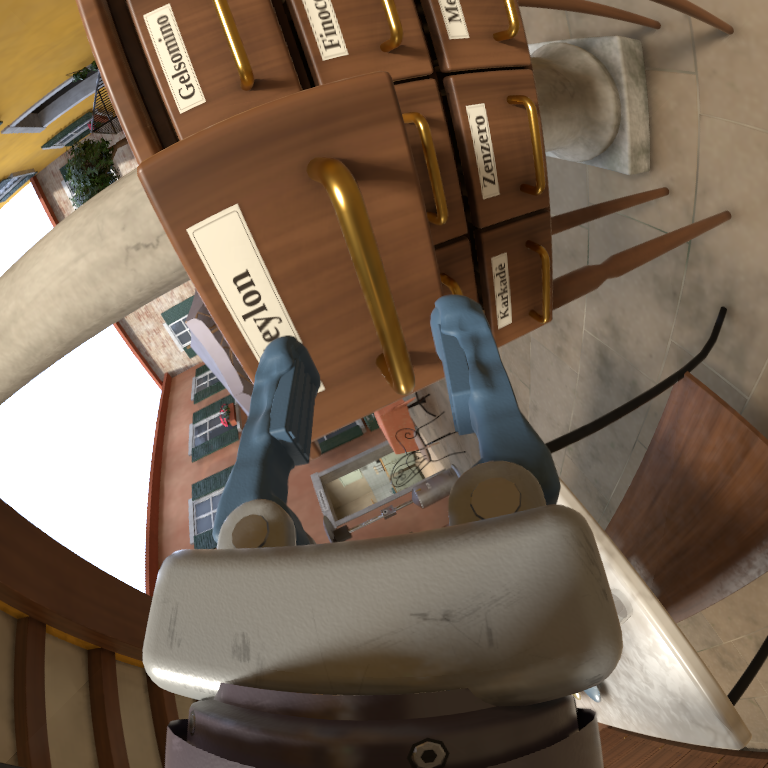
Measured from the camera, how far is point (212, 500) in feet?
23.457

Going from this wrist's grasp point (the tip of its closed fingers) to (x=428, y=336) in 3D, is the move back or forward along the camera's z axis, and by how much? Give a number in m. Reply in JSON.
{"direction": "forward", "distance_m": 0.072}

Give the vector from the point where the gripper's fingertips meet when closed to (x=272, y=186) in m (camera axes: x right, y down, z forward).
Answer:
(-0.038, -0.062, 0.002)

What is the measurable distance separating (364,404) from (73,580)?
1968 mm

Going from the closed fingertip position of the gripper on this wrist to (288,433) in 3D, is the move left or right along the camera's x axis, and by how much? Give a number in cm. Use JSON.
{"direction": "left", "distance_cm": 2.1}

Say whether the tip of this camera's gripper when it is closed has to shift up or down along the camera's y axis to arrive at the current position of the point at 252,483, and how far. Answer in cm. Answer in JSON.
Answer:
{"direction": "down", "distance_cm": 3.6}

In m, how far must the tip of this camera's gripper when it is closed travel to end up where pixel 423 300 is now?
0.068

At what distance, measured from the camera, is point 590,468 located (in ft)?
6.048

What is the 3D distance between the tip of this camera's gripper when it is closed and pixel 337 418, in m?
0.090

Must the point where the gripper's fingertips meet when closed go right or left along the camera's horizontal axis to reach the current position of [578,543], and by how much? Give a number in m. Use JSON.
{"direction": "right", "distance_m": 0.029}

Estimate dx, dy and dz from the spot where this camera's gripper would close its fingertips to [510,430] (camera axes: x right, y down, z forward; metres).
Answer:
(0.031, 0.023, -0.047)

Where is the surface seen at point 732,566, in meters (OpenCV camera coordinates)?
(0.974, 0.510, 0.627)

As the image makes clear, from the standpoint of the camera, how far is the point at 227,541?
2.77 inches

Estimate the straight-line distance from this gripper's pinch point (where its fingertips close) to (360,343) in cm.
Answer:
6.0

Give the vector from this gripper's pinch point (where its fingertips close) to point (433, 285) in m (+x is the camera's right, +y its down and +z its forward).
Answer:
(0.028, -0.035, 0.055)

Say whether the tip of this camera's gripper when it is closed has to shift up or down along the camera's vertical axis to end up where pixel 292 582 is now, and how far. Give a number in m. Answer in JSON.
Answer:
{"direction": "down", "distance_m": 0.041}

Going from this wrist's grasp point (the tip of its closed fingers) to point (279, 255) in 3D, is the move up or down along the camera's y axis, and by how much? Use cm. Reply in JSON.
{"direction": "up", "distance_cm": 3.9}

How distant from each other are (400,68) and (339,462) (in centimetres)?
716.8

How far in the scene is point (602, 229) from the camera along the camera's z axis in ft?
3.555

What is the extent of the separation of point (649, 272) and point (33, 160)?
11.135m
